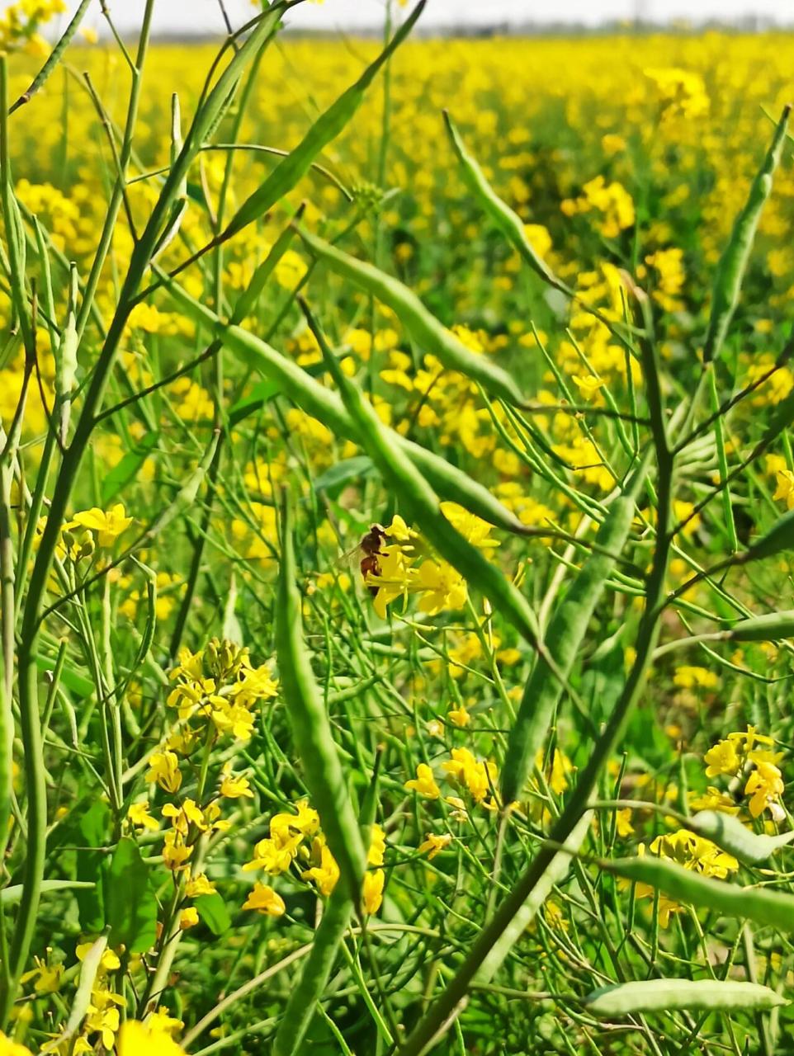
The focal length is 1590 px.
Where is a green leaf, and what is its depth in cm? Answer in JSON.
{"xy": [129, 898], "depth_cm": 32.9}
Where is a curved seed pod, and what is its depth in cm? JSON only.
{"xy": [314, 723], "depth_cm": 23.7}
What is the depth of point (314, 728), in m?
0.237
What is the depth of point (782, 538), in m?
0.231
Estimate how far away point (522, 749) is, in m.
0.239
